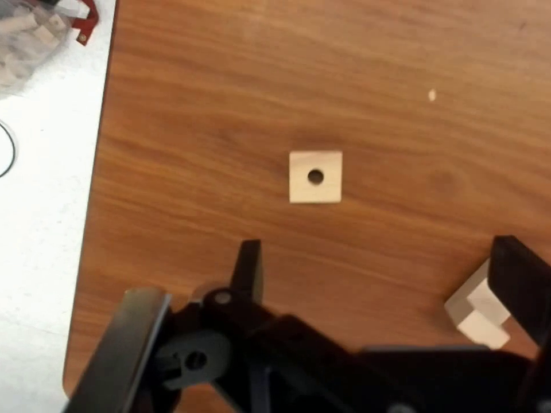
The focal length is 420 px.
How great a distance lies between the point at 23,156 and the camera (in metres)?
1.08

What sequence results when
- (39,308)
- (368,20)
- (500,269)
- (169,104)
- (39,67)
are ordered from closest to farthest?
(500,269) → (368,20) → (169,104) → (39,67) → (39,308)

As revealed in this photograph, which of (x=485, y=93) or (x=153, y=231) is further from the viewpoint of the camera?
(x=153, y=231)

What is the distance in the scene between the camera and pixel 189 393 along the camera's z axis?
30.0cm

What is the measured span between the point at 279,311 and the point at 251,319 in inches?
7.01

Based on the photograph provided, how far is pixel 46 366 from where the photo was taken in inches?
48.82

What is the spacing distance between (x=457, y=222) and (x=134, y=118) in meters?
0.20

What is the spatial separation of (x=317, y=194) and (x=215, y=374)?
14.0 centimetres

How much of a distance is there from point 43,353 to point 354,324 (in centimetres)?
122.9

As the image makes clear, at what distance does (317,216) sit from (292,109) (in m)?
0.07

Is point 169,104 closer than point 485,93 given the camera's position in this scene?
No

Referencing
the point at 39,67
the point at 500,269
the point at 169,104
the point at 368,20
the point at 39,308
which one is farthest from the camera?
the point at 39,308

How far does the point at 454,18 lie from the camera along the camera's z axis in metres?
0.23

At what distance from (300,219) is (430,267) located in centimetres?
8.7

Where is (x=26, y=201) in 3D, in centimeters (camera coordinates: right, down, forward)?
(-62.2, -1.2, 110.7)

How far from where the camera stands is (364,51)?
23.6 centimetres

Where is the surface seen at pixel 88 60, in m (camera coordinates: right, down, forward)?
(-0.426, -0.335, 1.002)

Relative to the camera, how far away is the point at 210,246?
272 millimetres

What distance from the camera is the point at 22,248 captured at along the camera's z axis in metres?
1.14

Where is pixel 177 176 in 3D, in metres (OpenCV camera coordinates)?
(-0.060, -0.018, 0.265)

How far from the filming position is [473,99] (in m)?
0.23

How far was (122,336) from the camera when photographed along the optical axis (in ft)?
0.33
